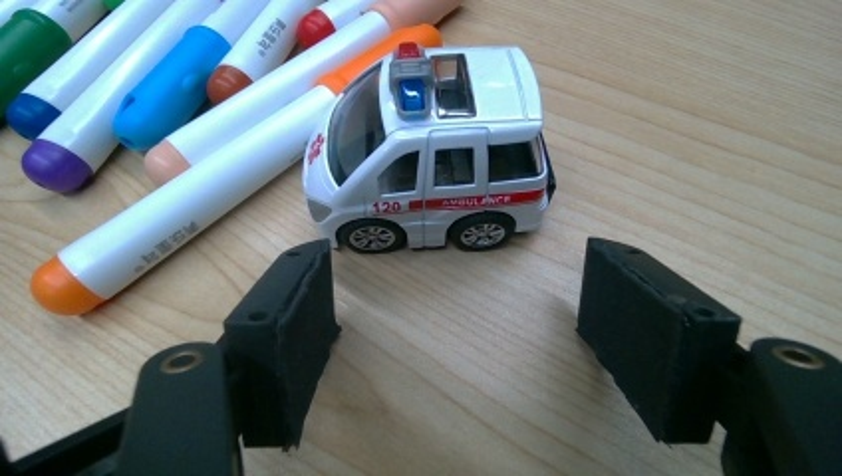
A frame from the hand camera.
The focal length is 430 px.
- If the arm's fingers were set just wide enough for the orange cap at [62, 294], would they be too wide for the toy ambulance?
A: no
B: yes
- A
- Were the orange cap at [62, 294] swapped with the toy ambulance, would the orange cap at [62, 294] move toward the right side of the frame?
A: yes
B: no
- A
- Which vertical edge of the frame is not the closest one to the orange cap at [62, 294], right or left?
A: left
B: right
- B
- If a report wrongly lists one of the orange cap at [62, 294] or the toy ambulance as the larger, which one does it list?
A: the orange cap
B: the toy ambulance
- A
